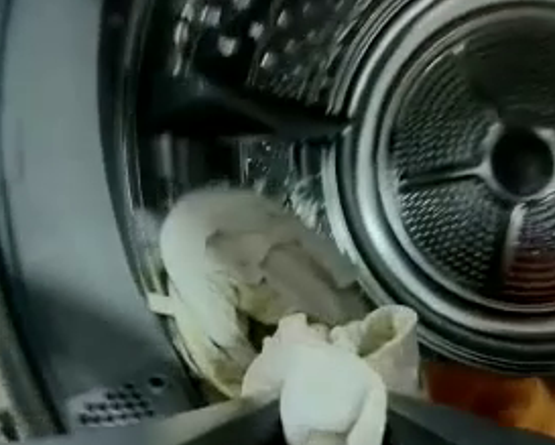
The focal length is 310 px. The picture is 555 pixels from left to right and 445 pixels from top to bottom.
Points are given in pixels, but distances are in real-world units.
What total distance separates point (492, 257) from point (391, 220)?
164 millimetres

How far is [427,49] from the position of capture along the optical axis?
37.0 centimetres

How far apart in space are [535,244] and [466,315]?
0.464 ft

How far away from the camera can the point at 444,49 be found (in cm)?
35.9

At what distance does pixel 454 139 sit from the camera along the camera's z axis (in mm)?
381

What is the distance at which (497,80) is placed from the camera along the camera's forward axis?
1.062ft

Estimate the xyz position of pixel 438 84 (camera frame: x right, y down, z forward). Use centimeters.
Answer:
(22.2, -20.2, 38.1)

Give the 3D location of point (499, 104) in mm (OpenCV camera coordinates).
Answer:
(287, -162, 330)

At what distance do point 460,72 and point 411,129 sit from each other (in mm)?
108

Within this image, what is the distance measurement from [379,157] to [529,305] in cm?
31.2

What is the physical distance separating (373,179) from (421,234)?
115 mm

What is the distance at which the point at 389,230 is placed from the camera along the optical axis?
0.460 m

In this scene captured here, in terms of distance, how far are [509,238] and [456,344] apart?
0.170 m

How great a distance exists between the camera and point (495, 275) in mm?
357

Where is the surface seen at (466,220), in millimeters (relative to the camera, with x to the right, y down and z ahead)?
(267, -5, 385)

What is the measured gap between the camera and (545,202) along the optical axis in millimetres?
305

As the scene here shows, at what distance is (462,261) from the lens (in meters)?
0.392

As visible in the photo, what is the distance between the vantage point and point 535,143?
0.305 meters
